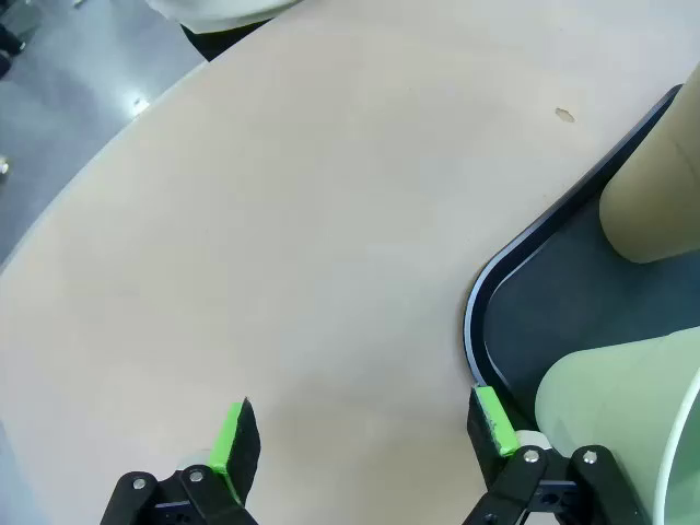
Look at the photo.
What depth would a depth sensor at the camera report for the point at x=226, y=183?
about 28.5 centimeters
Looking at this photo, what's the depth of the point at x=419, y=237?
about 25.4 centimeters
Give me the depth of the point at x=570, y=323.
about 22.6 centimeters
